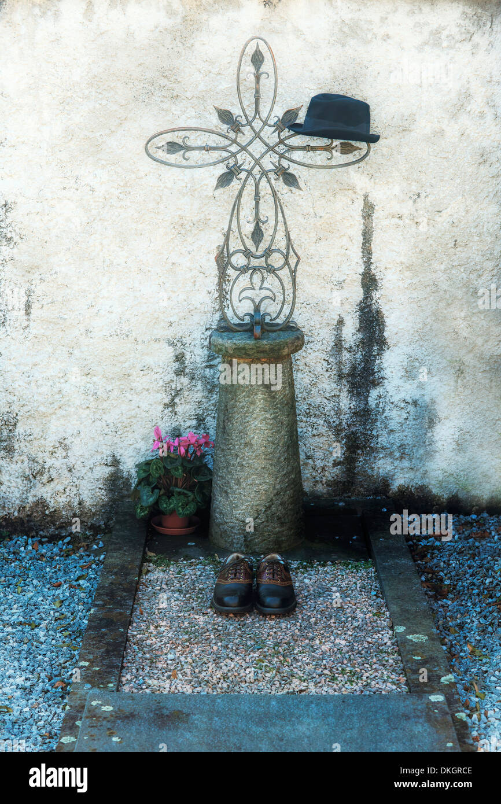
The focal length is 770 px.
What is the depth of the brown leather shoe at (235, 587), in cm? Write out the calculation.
Edges: (234, 553), (234, 614)
Actual size across the view ≈ 30.6 cm
Size in the image = 614 - 553 = 61 px
Distance = focal length * actual size / size in the image = 770 * 30.6 / 61 = 386.3 cm
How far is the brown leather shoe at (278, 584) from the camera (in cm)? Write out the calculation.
Edges: (275, 553), (275, 615)
Actual size across the view ≈ 30.7 cm
Size in the image = 615 - 553 = 62 px
Distance = focal length * actual size / size in the image = 770 * 30.7 / 62 = 381.3 cm
